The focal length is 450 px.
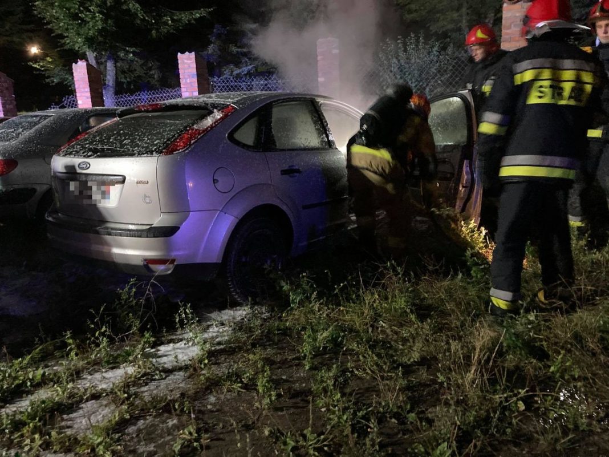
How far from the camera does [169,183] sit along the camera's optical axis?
278 cm

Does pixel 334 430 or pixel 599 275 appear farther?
pixel 599 275

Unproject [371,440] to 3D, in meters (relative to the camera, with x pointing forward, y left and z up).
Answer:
(1.90, -0.28, -0.90)

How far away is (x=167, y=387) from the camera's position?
238cm

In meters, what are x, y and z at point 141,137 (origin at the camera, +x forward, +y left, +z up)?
(3.07, 1.12, 0.62)

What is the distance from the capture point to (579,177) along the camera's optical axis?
3.86 meters

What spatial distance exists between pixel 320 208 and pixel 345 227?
58cm

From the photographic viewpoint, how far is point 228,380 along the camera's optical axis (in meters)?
2.37

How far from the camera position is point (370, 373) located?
2363 mm

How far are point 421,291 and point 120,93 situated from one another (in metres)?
19.9

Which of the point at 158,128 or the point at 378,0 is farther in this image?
the point at 378,0

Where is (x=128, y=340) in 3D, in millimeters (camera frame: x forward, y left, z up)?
(2900, 1143, -724)

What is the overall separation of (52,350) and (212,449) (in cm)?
151

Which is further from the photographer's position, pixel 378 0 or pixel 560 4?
pixel 378 0

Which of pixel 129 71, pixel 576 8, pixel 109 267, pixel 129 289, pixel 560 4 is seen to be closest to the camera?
pixel 560 4

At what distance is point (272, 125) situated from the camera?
3.50m

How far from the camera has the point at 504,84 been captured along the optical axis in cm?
252

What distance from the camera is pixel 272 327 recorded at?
293 centimetres

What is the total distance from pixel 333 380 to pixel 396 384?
0.32m

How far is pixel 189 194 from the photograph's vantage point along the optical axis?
111 inches

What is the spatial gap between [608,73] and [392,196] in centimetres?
185

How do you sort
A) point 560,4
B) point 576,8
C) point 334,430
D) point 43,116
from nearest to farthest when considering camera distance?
point 334,430, point 560,4, point 43,116, point 576,8

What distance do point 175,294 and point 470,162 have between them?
2.75 meters
